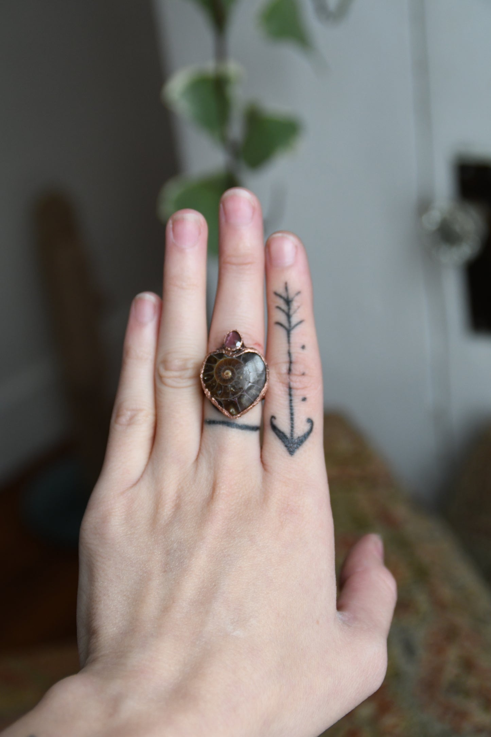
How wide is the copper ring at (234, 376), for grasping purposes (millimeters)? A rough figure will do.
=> 21
